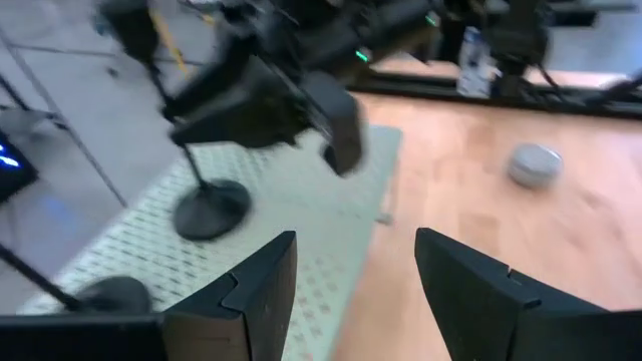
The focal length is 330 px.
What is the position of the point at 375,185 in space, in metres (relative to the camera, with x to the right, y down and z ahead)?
(0.047, 0.001, 0.292)

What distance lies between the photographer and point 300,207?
281 millimetres

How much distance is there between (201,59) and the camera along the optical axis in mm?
2987

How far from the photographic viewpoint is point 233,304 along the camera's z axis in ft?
0.199

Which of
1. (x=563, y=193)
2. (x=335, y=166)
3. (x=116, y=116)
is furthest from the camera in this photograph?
(x=116, y=116)

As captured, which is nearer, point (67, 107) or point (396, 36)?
point (396, 36)

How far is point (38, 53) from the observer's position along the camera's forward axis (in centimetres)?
349.8

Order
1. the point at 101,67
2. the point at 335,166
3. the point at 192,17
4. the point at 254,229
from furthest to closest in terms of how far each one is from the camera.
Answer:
the point at 192,17 → the point at 101,67 → the point at 254,229 → the point at 335,166

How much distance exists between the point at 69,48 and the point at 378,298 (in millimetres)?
4445

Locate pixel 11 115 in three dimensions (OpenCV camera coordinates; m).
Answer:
(-2.191, -0.477, 2.256)

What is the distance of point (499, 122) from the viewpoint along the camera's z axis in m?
0.574

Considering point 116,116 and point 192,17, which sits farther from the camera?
point 192,17

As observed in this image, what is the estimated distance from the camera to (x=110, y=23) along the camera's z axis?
168 mm

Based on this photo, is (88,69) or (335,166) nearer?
(335,166)

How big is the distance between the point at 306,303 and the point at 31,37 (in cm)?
518.6

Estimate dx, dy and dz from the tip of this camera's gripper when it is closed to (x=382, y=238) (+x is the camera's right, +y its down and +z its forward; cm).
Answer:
(6.5, 5.1, 30.7)

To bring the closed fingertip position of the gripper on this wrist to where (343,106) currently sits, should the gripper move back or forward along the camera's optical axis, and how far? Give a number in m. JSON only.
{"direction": "forward", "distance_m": 0.045}

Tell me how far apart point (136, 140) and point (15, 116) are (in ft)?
3.005

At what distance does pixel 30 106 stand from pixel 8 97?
0.449ft

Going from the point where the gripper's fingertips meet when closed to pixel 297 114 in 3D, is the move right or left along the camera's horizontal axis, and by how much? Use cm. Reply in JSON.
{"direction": "left", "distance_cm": 2.6}

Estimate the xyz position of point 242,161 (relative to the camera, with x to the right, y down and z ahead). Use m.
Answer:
(-0.084, -0.022, 0.333)

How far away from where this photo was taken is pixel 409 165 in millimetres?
512

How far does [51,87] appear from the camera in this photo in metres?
2.876

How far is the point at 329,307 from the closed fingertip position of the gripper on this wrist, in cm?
12.1

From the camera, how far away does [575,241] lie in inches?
15.37

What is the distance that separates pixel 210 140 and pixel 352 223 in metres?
0.126

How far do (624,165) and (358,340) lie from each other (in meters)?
0.472
